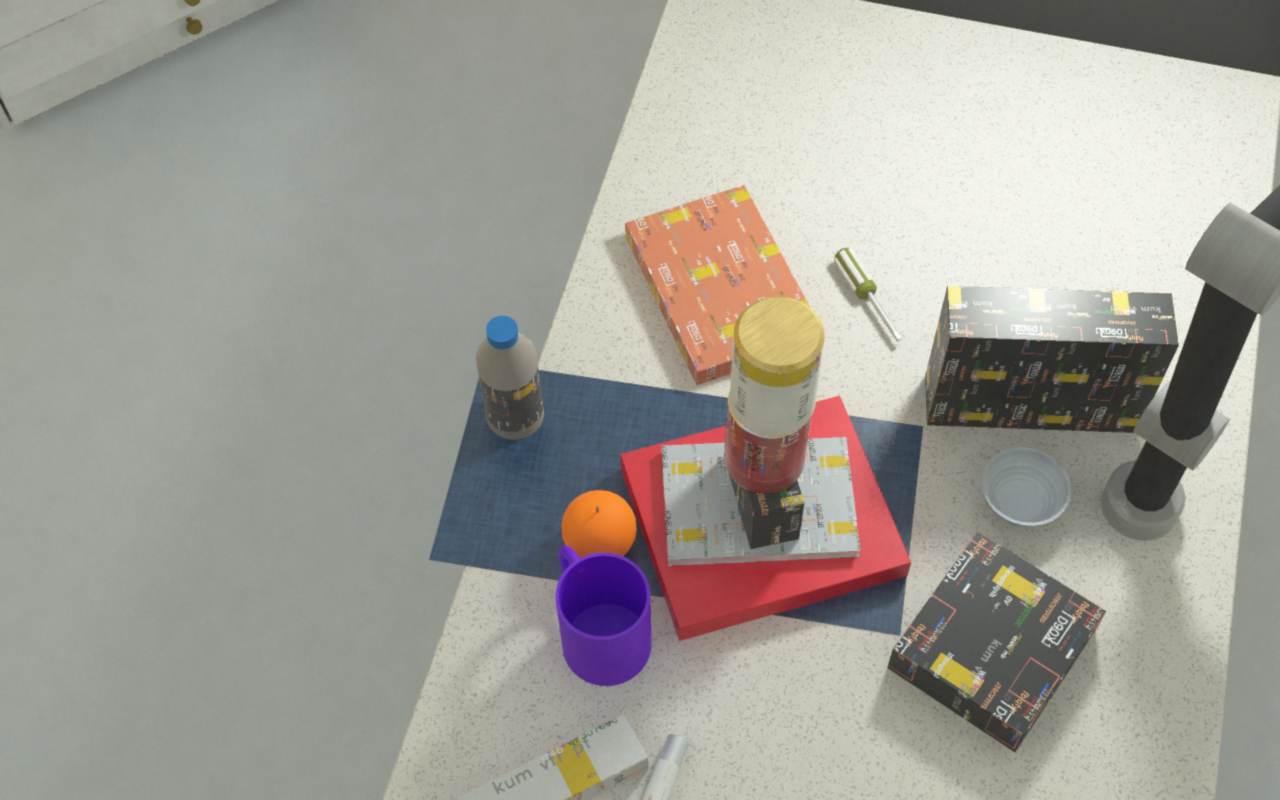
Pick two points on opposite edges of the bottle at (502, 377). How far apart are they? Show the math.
Physical size: about 5.7 cm
Edges: (480, 381), (538, 373)
Size in pixels = sqrt((538 - 480)^2 + (381 - 373)^2) = 59 px
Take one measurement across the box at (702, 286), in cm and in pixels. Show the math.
Physical size: about 14.5 cm
Edges: (659, 307), (778, 250)
Size in pixels = sqrt((778 - 659)^2 + (307 - 250)^2) = 132 px
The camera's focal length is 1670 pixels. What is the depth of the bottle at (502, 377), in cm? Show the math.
Distance = focal length * physical size / size in pixels = 1670 * 5.7 / 59 = 161.3 cm
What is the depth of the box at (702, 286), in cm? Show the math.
Distance = focal length * physical size / size in pixels = 1670 * 14.5 / 132 = 183.4 cm
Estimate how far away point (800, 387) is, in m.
1.363
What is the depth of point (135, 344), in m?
2.568
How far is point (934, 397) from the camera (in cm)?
164.8
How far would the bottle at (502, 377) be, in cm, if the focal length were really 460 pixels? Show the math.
Distance = focal length * physical size / size in pixels = 460 * 5.7 / 59 = 44.4 cm
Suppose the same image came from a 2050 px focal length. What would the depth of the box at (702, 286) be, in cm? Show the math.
Distance = focal length * physical size / size in pixels = 2050 * 14.5 / 132 = 225.2 cm
